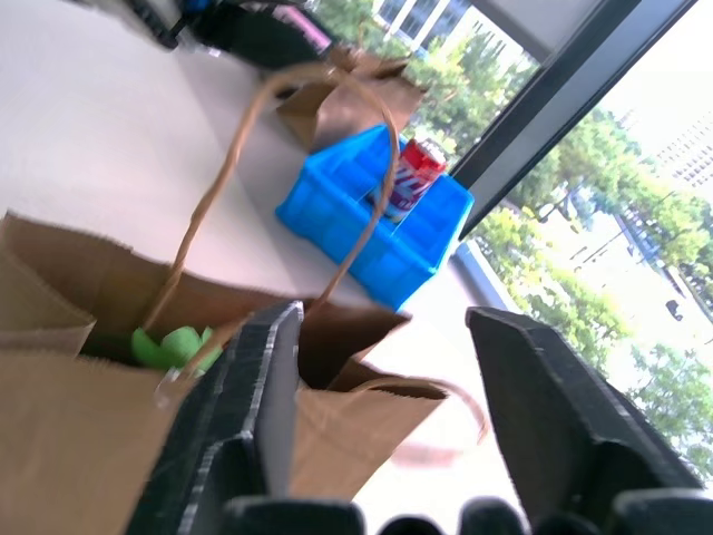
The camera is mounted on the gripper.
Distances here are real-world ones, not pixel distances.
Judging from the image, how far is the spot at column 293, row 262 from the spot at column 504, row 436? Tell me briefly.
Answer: Estimated: 0.390 meters.
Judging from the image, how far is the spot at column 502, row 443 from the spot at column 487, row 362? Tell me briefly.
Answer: Estimated: 0.017 meters.
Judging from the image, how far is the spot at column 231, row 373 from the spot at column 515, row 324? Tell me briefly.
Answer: Estimated: 0.052 meters.
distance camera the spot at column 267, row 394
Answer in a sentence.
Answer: I'd estimate 0.067 meters.
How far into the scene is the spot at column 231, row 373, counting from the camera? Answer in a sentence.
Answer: The depth is 0.069 meters.
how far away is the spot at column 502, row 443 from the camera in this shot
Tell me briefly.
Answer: About 0.084 meters from the camera.
